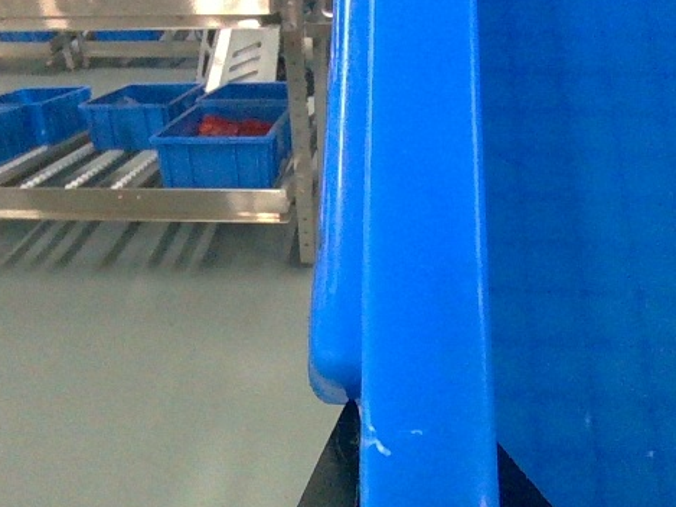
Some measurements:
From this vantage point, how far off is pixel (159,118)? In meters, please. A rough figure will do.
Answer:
approximately 2.17 meters
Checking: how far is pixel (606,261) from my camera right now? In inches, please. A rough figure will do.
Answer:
approximately 9 inches
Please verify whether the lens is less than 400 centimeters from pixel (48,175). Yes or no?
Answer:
yes
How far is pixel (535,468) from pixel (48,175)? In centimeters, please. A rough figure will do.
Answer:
approximately 204 centimeters
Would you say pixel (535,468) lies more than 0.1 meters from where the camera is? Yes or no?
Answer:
yes
